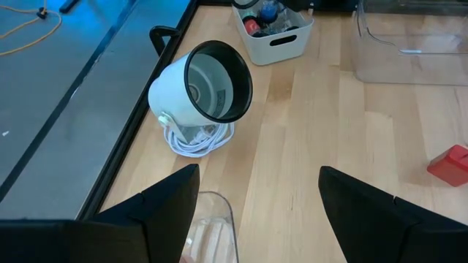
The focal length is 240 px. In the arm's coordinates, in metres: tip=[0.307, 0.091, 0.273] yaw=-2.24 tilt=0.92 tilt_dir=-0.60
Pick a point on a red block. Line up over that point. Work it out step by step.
Red block: pixel (447, 167)
Where the gripper would land: (261, 250)
Gap right in the picture ≈ 0.281 m
Gap up in the picture ≈ 0.101 m
Picture right, in the arm's axes = (cos(yaw), sin(yaw)) = (cos(-2.24), sin(-2.24)) = (-0.620, -0.784)
Picture up, in the arm's axes = (-sin(yaw), cos(yaw)) = (0.784, -0.620)
Move = gap right * picture right + gap up * picture up = 0.281 * (-0.620, -0.784) + 0.101 * (0.784, -0.620) = (-0.095, -0.283) m
New position = tip + move = (0.307, 0.091) + (-0.095, -0.283) = (0.212, -0.192) m
Distance to move = sqrt((-0.095)^2 + (-0.283)^2) = 0.299 m
Lined up before the move (within 0.02 m)? 0.299 >= 0.02, so no
